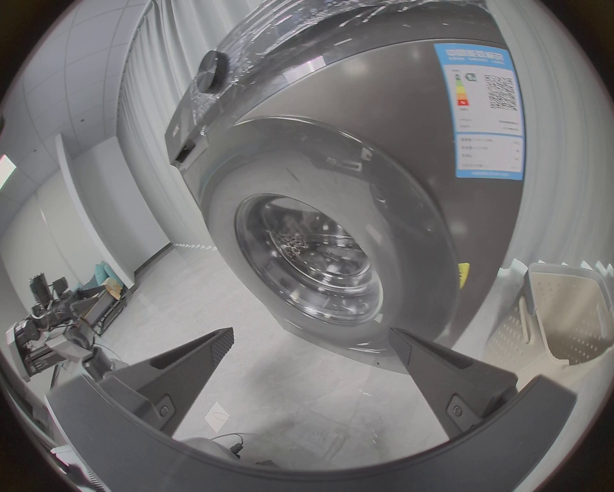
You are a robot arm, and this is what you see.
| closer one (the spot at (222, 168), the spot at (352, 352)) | The spot at (222, 168). |
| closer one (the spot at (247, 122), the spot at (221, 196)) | The spot at (247, 122). |
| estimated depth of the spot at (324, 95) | 11.7 cm. |
